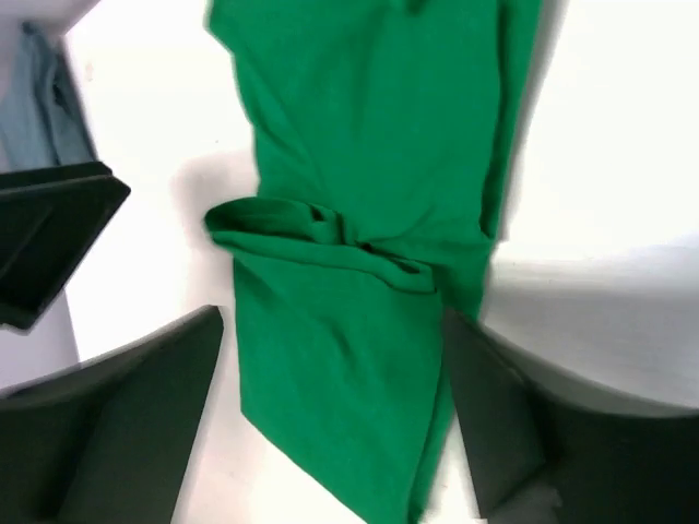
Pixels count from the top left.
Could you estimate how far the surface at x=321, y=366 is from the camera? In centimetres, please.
about 27.9 cm
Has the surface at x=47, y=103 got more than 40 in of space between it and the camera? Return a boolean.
false
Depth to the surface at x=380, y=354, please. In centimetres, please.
about 24.6 cm
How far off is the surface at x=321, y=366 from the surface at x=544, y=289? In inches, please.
about 5.7 in
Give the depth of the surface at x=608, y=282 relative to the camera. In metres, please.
about 0.182 m
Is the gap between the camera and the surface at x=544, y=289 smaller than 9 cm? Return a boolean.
false
